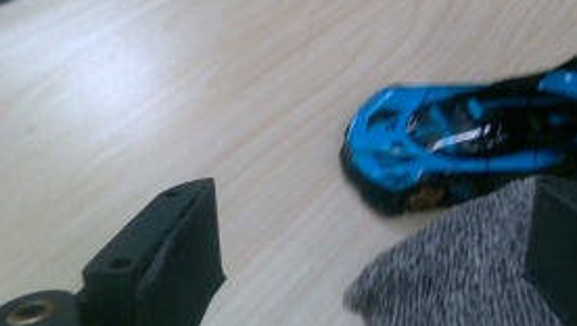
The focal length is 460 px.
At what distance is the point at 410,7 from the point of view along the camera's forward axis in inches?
12.95

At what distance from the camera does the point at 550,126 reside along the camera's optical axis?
0.686ft

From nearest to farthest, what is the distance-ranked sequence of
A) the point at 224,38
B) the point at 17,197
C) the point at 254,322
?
1. the point at 254,322
2. the point at 17,197
3. the point at 224,38

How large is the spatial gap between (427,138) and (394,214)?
0.040 metres

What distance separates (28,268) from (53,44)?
0.164m

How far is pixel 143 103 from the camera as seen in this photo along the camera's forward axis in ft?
0.890

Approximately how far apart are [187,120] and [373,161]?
110mm

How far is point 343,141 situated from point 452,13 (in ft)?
0.507

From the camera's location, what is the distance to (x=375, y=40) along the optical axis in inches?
11.98

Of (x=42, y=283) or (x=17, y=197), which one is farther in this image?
(x=17, y=197)

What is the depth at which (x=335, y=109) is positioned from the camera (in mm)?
263

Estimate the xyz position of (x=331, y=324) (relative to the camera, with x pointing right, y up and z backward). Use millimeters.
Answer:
(18, -66, -182)

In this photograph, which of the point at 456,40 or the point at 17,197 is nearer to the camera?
the point at 17,197

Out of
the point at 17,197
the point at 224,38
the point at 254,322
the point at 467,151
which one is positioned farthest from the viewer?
the point at 224,38

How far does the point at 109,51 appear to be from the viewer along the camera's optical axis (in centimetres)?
30.3

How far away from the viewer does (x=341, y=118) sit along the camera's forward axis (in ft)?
0.847

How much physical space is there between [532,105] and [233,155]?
15.4 cm

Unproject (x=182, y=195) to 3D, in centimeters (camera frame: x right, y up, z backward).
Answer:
(-2.0, -0.6, -8.8)

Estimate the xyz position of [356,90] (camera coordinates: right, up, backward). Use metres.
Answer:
(0.041, 0.043, -0.273)

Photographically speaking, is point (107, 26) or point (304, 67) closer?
point (304, 67)

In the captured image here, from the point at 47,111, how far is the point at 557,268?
10.61 inches

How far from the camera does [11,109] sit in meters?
0.271

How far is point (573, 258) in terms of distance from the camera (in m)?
0.074
